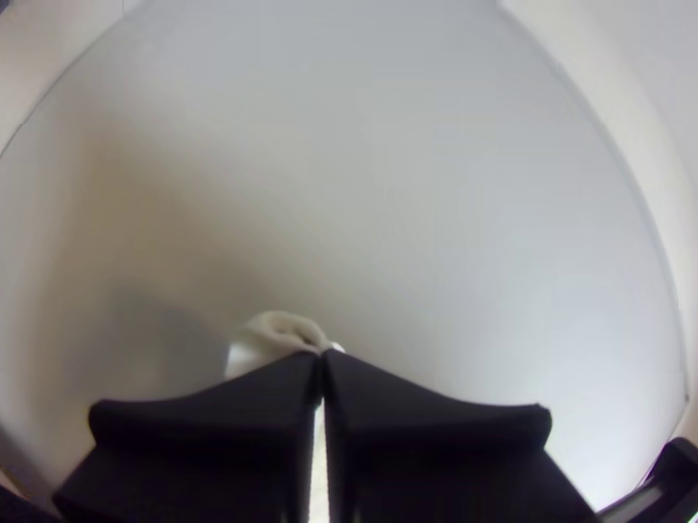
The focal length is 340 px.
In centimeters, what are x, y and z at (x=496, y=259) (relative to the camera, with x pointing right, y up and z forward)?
(15.8, 0.3, 33.3)

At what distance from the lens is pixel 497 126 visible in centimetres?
36.5

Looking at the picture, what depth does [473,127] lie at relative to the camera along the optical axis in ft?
1.15

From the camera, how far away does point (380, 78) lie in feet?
1.03

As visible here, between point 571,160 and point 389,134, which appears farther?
point 571,160

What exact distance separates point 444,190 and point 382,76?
0.14m

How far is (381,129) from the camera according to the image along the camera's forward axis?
0.30m

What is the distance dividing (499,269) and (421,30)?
317 millimetres

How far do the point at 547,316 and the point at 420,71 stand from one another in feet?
1.07

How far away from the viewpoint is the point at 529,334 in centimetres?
34.1

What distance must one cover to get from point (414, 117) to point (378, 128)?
0.163ft

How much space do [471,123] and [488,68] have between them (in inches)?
4.97

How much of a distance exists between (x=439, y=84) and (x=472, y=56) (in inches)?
4.18

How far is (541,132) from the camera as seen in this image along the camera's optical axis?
397 millimetres

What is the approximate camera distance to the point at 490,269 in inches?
12.86

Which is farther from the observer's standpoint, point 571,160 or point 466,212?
point 571,160

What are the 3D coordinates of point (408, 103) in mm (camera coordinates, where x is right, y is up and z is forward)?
(65, 166, 321)

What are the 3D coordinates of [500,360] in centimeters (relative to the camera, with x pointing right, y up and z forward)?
(16.4, -10.4, 32.0)

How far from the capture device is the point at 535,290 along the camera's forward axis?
35.2cm

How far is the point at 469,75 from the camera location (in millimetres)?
366
